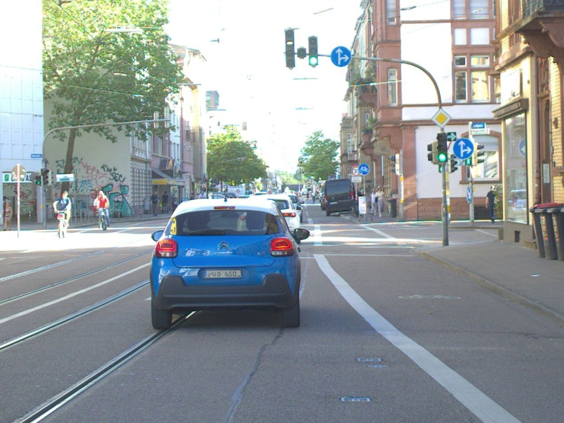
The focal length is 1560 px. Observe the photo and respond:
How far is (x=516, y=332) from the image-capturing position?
17.5 metres

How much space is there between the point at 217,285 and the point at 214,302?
257 mm

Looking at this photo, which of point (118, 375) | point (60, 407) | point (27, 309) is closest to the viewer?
point (60, 407)

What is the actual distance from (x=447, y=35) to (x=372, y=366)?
207 ft

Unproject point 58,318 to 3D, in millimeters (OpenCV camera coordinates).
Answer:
(-2842, 1354, 19785)

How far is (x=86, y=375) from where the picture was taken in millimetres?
13563

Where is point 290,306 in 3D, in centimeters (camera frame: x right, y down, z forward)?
(9, 101, 1681)

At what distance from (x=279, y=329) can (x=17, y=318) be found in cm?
397

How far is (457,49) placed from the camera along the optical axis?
75.9 meters

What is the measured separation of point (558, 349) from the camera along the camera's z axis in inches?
620

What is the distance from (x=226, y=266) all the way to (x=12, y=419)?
6.12 meters

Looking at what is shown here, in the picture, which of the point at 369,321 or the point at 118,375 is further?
the point at 369,321

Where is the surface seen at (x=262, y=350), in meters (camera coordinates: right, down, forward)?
(-0.20, 1.37, 15.52)

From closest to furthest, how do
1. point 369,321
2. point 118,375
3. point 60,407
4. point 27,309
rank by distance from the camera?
point 60,407 → point 118,375 → point 369,321 → point 27,309

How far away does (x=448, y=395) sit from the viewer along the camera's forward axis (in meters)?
12.0

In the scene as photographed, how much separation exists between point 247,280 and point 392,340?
169cm

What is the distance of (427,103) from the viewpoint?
2991 inches

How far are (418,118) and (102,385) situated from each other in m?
63.8

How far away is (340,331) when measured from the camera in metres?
17.6

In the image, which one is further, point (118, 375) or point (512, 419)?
point (118, 375)

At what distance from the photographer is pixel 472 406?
11.3m

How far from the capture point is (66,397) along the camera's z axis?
39.8 ft

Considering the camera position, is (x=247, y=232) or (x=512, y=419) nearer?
(x=512, y=419)
